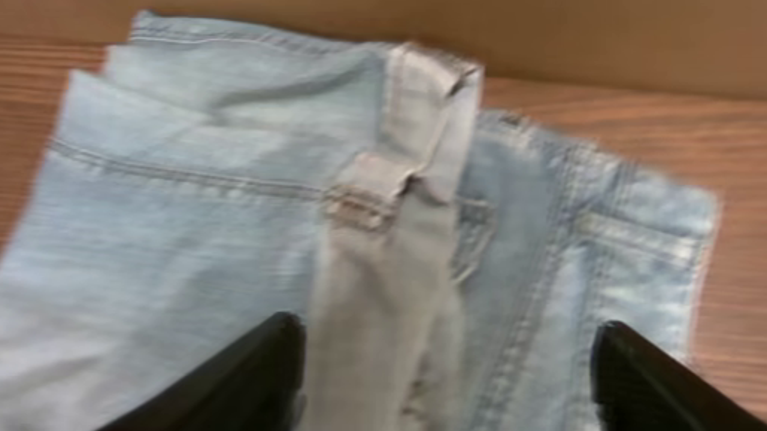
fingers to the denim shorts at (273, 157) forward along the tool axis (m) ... 0.127
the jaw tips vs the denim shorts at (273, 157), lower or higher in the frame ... lower
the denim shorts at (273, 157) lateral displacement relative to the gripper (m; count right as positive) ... -0.080
